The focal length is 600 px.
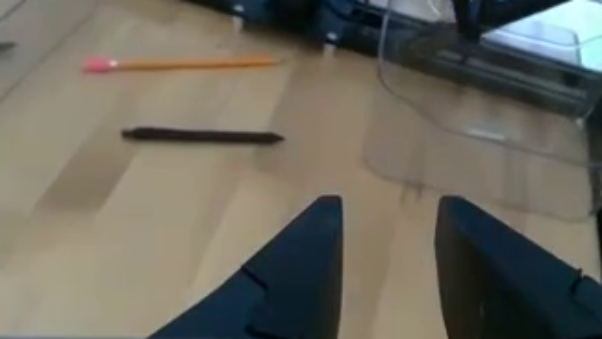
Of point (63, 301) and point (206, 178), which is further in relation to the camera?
point (206, 178)

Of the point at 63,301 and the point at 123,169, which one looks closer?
the point at 63,301

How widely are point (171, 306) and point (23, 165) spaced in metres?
0.184

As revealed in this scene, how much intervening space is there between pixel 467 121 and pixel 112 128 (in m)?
0.360

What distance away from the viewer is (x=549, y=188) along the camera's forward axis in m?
0.588

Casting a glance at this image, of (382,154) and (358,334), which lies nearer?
(358,334)

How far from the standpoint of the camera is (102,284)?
1.505ft

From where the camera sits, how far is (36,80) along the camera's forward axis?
58.3 centimetres

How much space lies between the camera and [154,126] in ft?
1.857

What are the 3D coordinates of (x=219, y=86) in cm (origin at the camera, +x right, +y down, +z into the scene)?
(-8.2, -8.6, 61.4)

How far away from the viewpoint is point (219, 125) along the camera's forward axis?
1.902ft

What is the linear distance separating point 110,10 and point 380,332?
453mm

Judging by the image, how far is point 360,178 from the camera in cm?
56.1

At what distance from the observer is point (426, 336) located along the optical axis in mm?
468

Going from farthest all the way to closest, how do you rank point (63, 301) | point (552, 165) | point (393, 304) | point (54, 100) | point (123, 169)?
point (552, 165)
point (54, 100)
point (123, 169)
point (393, 304)
point (63, 301)

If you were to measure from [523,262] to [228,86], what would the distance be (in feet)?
1.828

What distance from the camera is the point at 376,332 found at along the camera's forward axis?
0.464 meters

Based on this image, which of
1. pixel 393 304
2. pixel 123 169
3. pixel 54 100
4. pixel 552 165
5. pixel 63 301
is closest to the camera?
pixel 63 301

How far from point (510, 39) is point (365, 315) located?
39.1 cm

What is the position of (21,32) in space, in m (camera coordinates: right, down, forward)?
(-0.285, -0.141, 0.620)

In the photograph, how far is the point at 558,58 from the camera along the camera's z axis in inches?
26.79

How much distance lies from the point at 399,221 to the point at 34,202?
30.4cm

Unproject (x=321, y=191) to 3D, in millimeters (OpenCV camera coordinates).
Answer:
(19, 19, 545)
